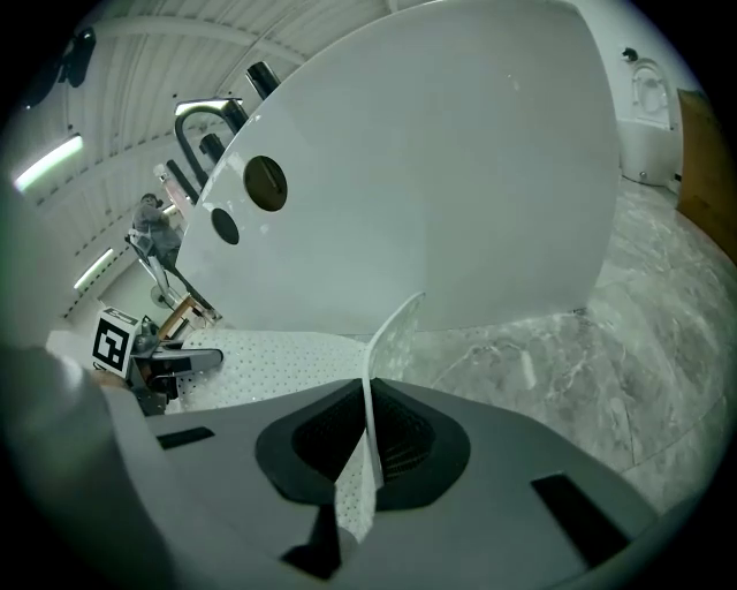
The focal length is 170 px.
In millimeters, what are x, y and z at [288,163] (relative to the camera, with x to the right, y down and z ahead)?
(-123, -213, 231)

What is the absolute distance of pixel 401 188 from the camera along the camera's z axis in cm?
22.5

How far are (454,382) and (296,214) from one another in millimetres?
450

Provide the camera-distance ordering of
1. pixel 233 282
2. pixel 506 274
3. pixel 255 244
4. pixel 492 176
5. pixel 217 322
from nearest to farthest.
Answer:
1. pixel 492 176
2. pixel 506 274
3. pixel 255 244
4. pixel 233 282
5. pixel 217 322

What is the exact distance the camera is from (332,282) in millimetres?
397

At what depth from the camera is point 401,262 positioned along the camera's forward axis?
1.018ft

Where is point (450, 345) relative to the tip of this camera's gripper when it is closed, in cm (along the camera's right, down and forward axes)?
(20.7, 6.7, 26.2)

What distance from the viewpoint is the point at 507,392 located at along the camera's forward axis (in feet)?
0.794

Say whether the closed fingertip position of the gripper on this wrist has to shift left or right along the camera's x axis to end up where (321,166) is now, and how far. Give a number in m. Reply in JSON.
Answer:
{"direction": "left", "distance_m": 0.058}

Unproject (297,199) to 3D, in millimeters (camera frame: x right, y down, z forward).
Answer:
(-118, -166, 276)

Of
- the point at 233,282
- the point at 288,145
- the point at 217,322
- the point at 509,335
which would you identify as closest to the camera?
the point at 288,145

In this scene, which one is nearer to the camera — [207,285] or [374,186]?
[374,186]

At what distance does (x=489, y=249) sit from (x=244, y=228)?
0.508 m

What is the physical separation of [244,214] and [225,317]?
81.4cm

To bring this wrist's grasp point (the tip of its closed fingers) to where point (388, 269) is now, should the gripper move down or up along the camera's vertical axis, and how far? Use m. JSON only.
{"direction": "up", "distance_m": 0.100}

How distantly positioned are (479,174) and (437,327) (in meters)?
0.335

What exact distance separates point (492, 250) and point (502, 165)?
0.132m

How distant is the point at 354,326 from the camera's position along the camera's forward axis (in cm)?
50.0

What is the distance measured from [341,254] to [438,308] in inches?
9.28

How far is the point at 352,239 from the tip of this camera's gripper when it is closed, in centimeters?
24.9

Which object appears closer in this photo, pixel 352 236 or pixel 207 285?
pixel 352 236

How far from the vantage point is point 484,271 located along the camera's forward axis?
272 mm

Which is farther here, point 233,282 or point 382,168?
point 233,282

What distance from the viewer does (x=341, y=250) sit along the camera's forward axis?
12.93 inches

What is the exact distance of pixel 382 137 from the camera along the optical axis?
0.598 ft

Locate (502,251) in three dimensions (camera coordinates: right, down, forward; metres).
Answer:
(0.228, -0.069, 0.238)

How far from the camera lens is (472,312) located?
1.125ft
